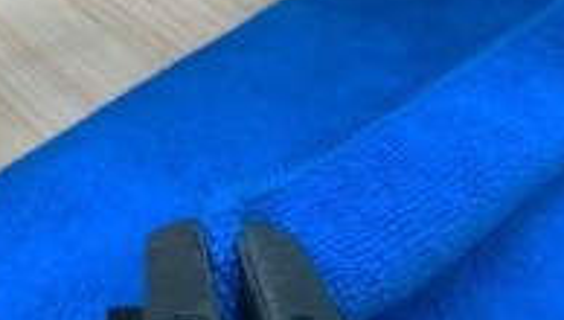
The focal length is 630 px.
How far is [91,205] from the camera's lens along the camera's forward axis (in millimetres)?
169

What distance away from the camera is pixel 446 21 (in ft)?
0.770

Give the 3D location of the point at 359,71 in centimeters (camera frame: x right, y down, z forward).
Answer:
(2.3, -2.8, 21.6)

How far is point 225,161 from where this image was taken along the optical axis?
0.604 ft

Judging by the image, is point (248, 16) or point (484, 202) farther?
point (248, 16)

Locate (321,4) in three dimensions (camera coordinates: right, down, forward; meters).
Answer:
(0.012, -0.055, 0.239)

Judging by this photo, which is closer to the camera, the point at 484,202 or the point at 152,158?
the point at 484,202

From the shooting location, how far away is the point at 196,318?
0.249 feet

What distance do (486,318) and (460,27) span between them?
0.353 feet

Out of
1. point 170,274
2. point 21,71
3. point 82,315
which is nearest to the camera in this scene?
point 170,274

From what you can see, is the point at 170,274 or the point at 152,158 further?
the point at 152,158

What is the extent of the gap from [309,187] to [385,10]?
0.124 m

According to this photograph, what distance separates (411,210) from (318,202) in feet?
0.066

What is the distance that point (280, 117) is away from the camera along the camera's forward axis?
0.652ft

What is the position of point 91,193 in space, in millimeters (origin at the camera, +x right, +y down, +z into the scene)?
(-53, 9, 172)

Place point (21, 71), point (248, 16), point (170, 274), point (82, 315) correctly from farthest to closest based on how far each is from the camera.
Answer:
point (248, 16)
point (21, 71)
point (82, 315)
point (170, 274)

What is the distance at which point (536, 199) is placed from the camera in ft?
0.619

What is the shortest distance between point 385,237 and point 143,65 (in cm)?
12.8

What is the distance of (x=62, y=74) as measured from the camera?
219mm

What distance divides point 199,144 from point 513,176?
8.3cm

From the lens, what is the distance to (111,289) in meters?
0.150

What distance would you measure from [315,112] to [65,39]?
0.100m

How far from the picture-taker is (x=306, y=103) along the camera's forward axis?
204 millimetres
